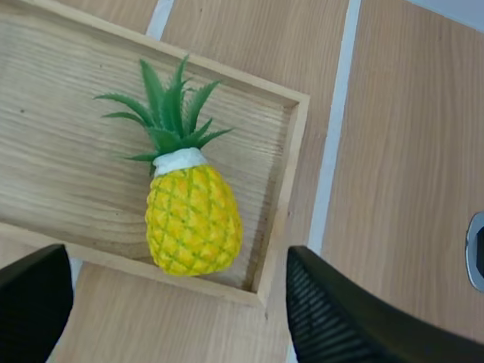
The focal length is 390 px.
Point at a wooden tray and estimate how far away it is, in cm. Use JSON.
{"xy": [10, 150], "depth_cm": 25.3}
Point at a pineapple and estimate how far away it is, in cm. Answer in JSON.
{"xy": [194, 223], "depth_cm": 21.2}
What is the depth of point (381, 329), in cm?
6.7
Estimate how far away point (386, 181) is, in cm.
32.2
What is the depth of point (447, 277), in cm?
31.5
